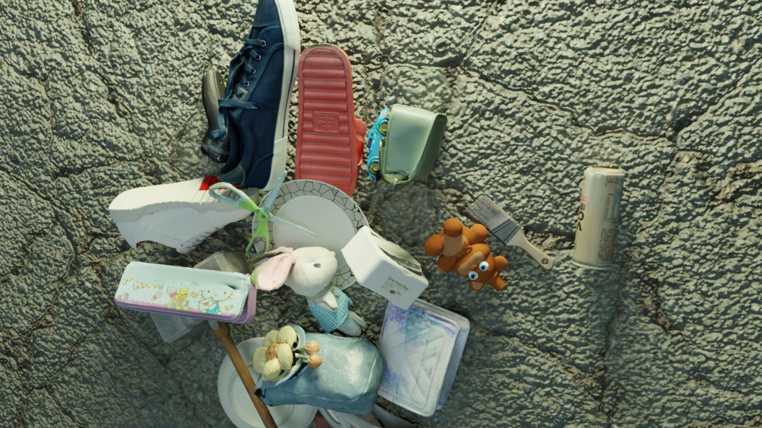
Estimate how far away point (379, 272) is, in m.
0.910
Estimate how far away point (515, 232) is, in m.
0.958
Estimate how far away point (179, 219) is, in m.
1.002
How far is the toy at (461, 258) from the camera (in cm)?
96.2
